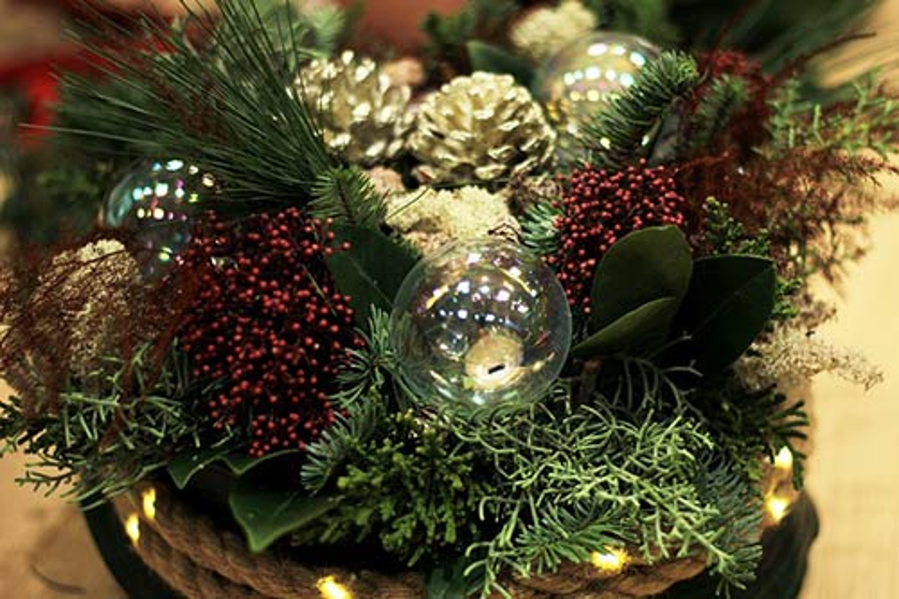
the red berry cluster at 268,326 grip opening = 0.060 m
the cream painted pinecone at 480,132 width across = 0.057 m
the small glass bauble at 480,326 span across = 0.061 m
